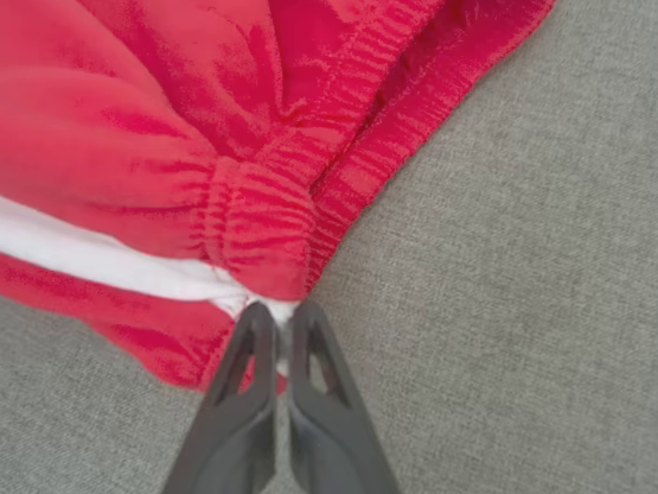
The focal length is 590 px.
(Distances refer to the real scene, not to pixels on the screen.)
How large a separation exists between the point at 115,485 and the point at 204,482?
97mm

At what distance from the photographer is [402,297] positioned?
0.152 m

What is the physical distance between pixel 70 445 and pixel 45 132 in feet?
0.267

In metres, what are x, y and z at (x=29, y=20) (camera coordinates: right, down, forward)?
(-0.091, -0.069, 0.173)

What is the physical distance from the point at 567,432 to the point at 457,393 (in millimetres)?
26

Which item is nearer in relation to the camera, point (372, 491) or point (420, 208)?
point (372, 491)

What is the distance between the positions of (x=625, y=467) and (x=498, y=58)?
0.372 ft

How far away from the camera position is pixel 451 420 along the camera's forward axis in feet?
0.462

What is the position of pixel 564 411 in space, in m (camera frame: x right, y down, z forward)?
(0.055, 0.039, 0.139)

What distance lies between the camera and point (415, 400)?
0.143m

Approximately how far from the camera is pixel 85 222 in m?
0.135

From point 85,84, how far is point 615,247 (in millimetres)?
141

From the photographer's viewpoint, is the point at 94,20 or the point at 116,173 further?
the point at 94,20

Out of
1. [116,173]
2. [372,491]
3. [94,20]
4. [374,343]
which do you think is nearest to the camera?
[372,491]

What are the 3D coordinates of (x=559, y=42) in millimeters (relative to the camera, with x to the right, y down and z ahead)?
(69, -62, 179)

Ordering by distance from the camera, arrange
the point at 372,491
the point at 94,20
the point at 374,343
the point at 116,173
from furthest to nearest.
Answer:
the point at 94,20 > the point at 374,343 > the point at 116,173 > the point at 372,491

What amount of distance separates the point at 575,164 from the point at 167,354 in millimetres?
119

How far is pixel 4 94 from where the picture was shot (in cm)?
14.7

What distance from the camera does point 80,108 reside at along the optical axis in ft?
0.461

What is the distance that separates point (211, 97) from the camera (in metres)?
0.160

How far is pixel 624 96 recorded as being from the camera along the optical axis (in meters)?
0.170

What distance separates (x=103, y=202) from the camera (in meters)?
0.130

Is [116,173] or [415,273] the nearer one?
[116,173]
